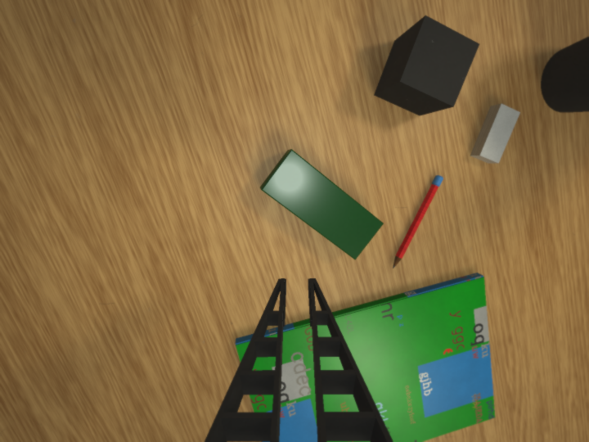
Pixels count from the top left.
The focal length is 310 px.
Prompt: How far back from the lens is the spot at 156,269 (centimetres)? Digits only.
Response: 25.5

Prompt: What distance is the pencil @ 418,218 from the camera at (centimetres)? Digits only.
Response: 27.5

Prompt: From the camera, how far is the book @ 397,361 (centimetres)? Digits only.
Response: 29.7

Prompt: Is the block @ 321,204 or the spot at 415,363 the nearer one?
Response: block @ 321,204

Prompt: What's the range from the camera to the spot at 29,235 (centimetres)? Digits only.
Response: 23.6

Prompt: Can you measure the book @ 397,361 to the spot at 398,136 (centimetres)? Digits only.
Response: 20.9

